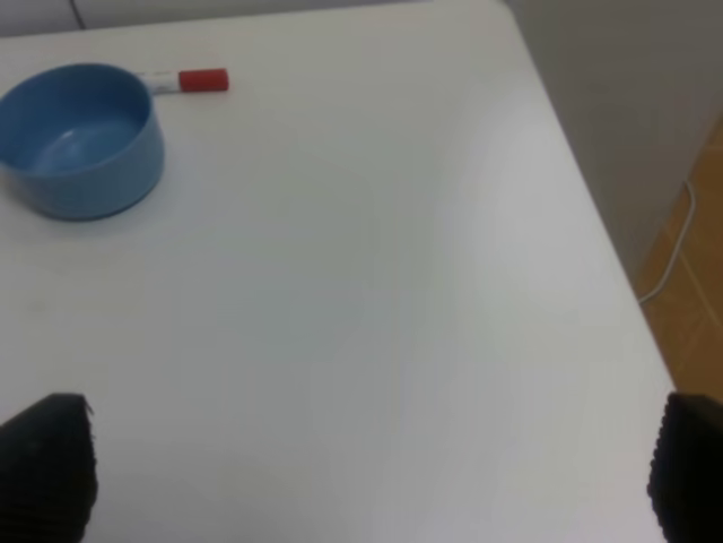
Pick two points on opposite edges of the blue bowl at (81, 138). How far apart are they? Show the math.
Actual span ≈ 11.9 cm
Edges: (81, 65), (81, 220)
Span in pixels = 220 - 65 = 155 px
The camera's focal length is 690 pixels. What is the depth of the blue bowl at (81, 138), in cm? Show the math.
Distance = focal length · actual span / span in pixels = 690 · 11.9 / 155 = 53.0 cm
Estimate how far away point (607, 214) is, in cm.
117.4
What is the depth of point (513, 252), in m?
0.48
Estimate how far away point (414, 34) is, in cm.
62.8
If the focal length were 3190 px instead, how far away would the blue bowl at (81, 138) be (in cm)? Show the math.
Distance = focal length · actual span / span in pixels = 3190 · 11.9 / 155 = 244.9 cm
